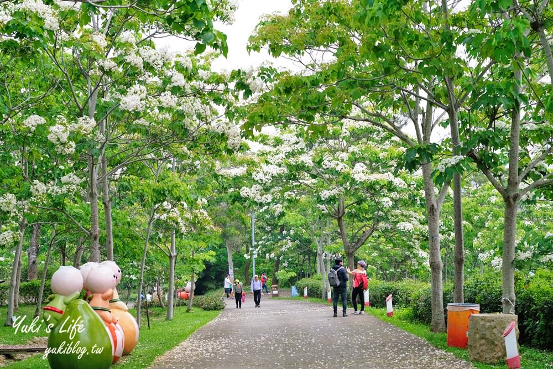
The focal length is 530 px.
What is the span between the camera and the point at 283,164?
18.9 metres

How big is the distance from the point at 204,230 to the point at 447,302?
9.46m

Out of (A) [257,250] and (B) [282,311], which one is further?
(A) [257,250]

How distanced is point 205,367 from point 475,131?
19.8ft

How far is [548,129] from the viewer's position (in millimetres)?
8633

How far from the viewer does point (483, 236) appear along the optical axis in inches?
926

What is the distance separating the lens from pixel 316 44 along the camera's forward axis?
421 inches

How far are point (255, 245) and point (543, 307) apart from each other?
28.0 m

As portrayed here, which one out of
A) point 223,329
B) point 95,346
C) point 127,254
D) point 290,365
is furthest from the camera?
point 127,254

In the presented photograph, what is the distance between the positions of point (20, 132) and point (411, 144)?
8316 millimetres

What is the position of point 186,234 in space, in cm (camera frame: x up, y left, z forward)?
(-185, 331, 1934)

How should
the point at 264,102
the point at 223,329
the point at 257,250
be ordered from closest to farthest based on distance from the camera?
1. the point at 264,102
2. the point at 223,329
3. the point at 257,250

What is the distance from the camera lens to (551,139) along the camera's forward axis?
8.94m

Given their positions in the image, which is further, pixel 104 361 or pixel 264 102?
pixel 264 102

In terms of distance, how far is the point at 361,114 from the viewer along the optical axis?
18219mm

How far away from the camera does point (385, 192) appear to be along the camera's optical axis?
1788 centimetres

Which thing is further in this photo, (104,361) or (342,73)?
(342,73)

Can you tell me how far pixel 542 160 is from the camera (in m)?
9.12

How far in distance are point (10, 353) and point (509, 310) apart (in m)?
8.63

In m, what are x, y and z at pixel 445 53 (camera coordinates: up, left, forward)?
(1.97, -2.54, 7.89)

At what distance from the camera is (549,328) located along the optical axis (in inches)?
331

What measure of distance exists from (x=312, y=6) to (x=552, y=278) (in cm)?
671

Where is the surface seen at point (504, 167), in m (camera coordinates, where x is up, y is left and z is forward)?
(0.32, -4.45, 10.27)
